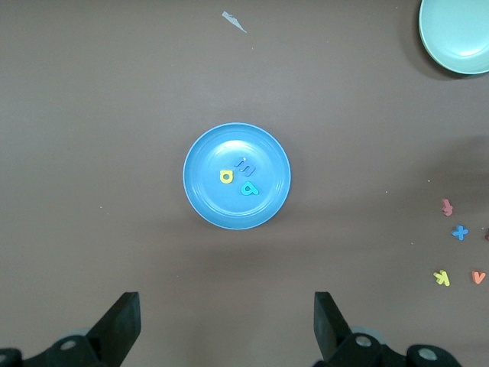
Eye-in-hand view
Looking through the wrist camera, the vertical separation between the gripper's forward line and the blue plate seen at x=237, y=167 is 63 mm up.
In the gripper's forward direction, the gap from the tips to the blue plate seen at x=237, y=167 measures 398 mm.
